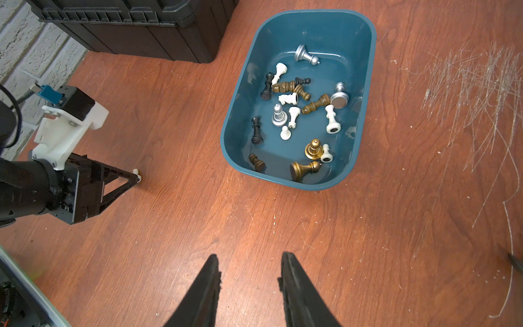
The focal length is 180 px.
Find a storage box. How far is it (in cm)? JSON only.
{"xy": [336, 34], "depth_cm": 28.3}
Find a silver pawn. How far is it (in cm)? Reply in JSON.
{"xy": [280, 115], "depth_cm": 28.2}
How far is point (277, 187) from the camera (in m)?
0.272
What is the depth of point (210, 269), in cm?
8.1
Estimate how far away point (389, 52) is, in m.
0.292
